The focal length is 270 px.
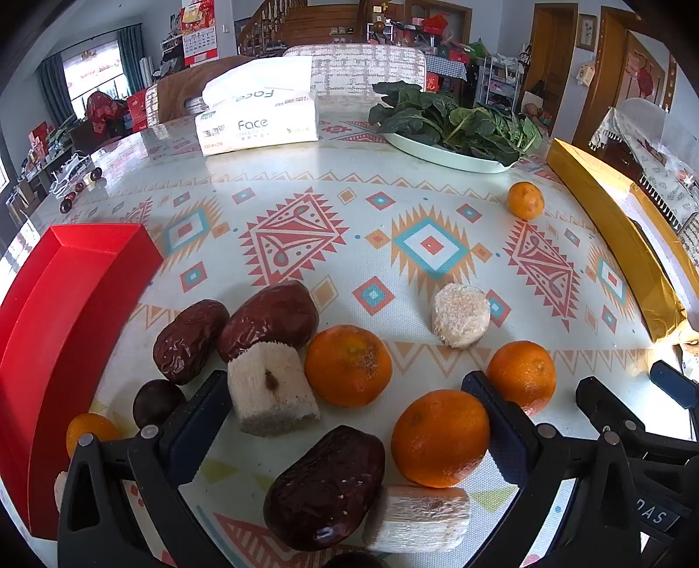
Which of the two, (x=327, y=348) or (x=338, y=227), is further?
(x=338, y=227)

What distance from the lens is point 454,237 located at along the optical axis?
0.173 metres

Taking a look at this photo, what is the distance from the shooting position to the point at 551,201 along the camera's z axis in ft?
0.716

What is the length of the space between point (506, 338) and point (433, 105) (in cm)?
23.6

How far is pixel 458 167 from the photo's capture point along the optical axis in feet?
0.748

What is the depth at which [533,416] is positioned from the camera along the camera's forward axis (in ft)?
0.329

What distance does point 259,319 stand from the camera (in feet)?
0.333

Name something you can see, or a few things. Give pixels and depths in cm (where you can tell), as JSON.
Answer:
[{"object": "dark red date", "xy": [326, 487], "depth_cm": 6.8}, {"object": "orange", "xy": [439, 438], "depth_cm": 7.1}, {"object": "round rice cake", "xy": [461, 315], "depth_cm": 11.5}, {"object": "tissue box", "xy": [258, 118], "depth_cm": 23.1}, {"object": "red tray", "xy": [66, 306]}, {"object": "white cake block", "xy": [272, 389], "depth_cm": 8.2}]

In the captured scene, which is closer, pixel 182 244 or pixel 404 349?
pixel 404 349

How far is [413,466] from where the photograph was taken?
71 mm

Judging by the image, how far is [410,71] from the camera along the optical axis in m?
0.550

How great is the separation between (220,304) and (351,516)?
0.105 m

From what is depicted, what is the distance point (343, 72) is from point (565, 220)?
2.267ft

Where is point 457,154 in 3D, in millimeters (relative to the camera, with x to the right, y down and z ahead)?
(101, -131, 212)

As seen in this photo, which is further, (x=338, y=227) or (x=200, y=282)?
(x=338, y=227)

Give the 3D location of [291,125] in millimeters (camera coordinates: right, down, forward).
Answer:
(-61, -182, 244)

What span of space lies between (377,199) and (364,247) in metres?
0.056

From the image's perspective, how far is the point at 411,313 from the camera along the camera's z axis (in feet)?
0.450
